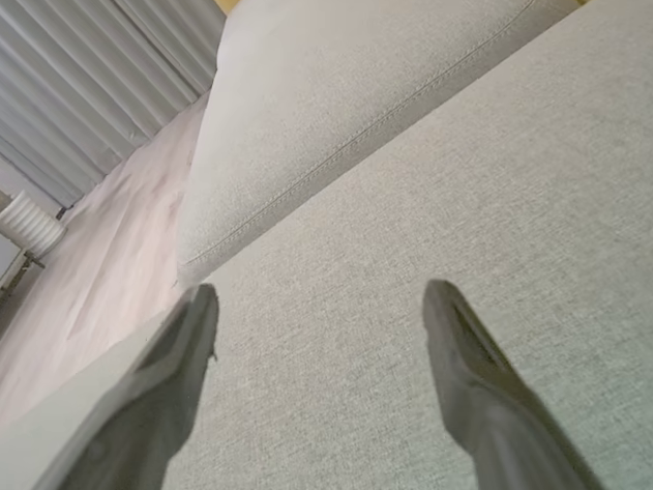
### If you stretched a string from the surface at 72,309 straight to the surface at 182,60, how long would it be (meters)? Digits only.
2.117

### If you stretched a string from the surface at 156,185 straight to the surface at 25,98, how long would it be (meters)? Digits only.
1.729

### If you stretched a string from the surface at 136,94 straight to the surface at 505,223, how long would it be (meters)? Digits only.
3.782

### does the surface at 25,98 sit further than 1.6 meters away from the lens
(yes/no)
yes

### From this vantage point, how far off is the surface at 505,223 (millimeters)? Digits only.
239

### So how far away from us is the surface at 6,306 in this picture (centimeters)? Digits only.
281.8

